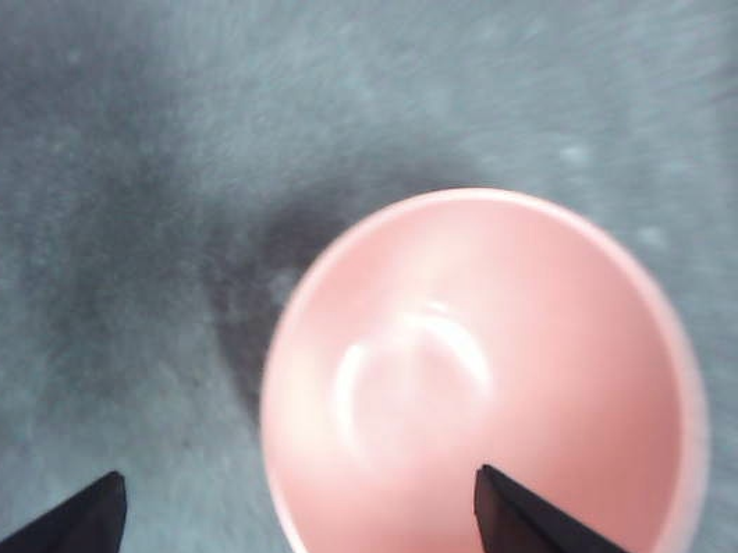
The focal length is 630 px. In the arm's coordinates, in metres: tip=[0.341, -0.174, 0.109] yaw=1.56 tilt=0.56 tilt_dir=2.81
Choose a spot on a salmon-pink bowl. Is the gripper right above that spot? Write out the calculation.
Salmon-pink bowl: pixel (474, 328)
Where the gripper would land: (283, 479)
Offset right in the image ≈ 0.071 m
Offset up in the image ≈ 0.047 m
Image right, in the arm's axes = (cos(yaw), sin(yaw)) = (cos(1.56), sin(1.56)) = (0.011, 1.000)
Image up, in the arm's axes = (-sin(yaw), cos(yaw)) = (-1.000, 0.011)
Move = offset right * image right + offset up * image up = 0.071 * (0.011, 1.000) + 0.047 * (-1.000, 0.011) = (-0.046, 0.072) m
New position = tip + move = (0.341, -0.174) + (-0.046, 0.072) = (0.295, -0.102) m
Length of the move = sqrt((-0.046)^2 + 0.072^2) = 0.085 m
Lined up (within 0.02 m)? 0.085 >= 0.02, so no
